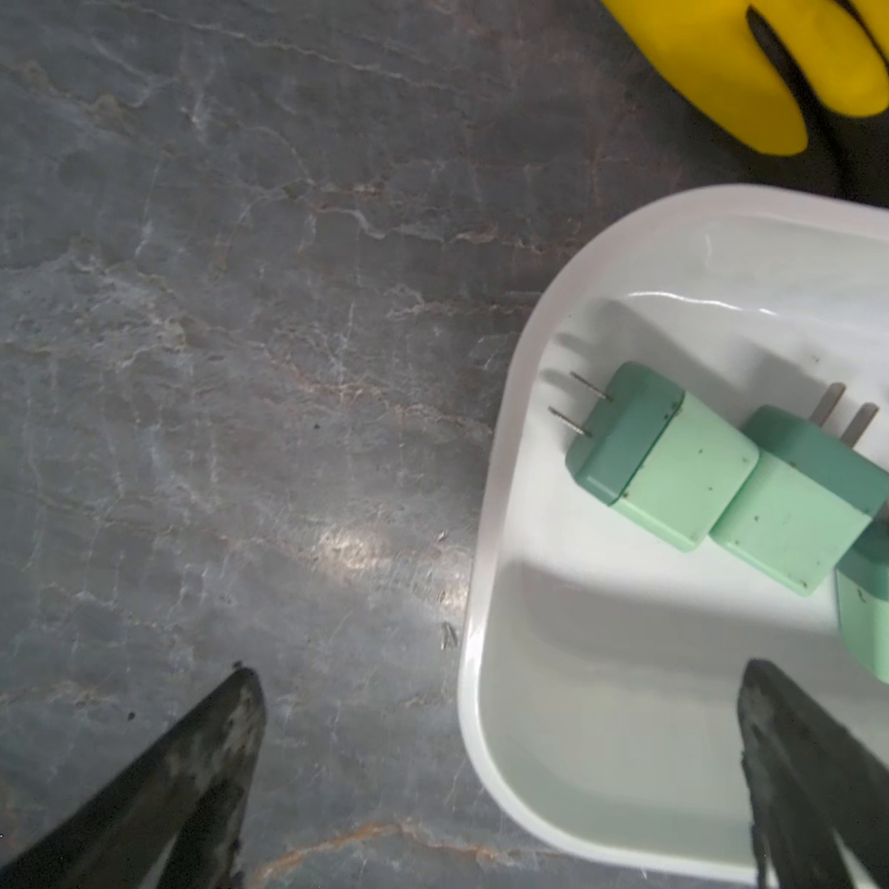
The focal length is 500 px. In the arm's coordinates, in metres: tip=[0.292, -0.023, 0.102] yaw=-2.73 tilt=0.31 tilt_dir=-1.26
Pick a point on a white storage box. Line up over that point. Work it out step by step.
White storage box: at (507, 475)
Where the gripper would land: (488, 642)
Error right in the image ≈ 0.005 m
Error up in the image ≈ 0.038 m
Image right, in the arm's axes = (cos(yaw), sin(yaw)) = (cos(-2.73), sin(-2.73)) = (-0.916, -0.400)
Image up, in the arm's axes = (-sin(yaw), cos(yaw)) = (0.400, -0.916)
Move = error right × image right + error up × image up = 0.005 × (-0.916, -0.400) + 0.038 × (0.400, -0.916) = (0.011, -0.037) m
New position = tip + move = (0.292, -0.023) + (0.011, -0.037) = (0.303, -0.060) m
Length of the move = √(0.011² + (-0.037)²) = 0.039 m
Lined up already (within 0.02 m)? 0.039 ≥ 0.02, so no
